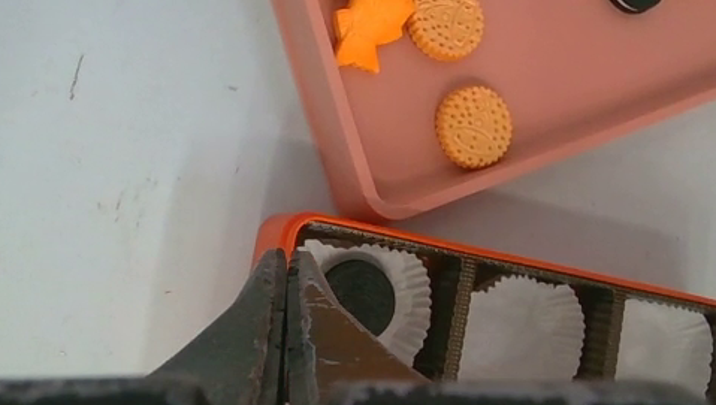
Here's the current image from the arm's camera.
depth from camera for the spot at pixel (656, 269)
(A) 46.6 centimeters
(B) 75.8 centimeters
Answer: A
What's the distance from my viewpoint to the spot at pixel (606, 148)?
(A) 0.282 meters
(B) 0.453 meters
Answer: B
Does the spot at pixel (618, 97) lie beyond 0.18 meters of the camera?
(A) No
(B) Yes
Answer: B
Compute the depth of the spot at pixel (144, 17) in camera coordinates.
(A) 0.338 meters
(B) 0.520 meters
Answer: A
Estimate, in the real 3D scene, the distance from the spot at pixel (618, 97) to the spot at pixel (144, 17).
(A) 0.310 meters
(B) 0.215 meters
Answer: A
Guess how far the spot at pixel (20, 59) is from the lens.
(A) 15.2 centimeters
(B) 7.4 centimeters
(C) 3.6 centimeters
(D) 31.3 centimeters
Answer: D
